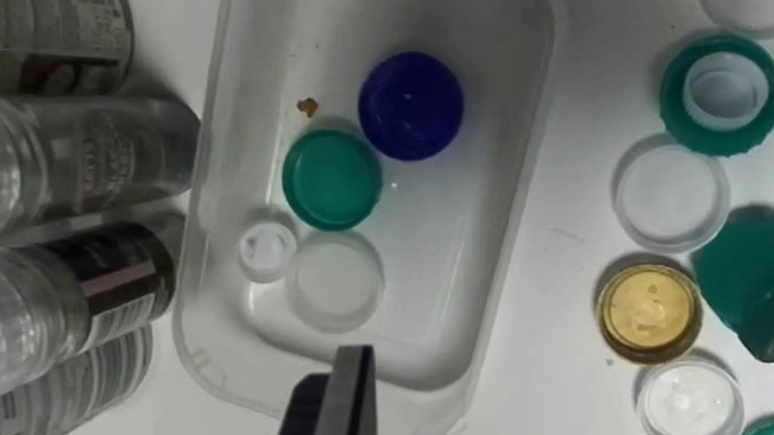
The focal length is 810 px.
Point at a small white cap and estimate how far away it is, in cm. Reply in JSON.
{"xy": [692, 413], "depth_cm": 32.0}
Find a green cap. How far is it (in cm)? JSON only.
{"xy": [333, 171], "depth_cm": 32.2}
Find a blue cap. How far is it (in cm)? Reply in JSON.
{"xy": [411, 92], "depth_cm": 31.0}
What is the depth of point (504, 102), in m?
0.311
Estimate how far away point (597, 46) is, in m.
0.299
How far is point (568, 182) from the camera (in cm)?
31.2
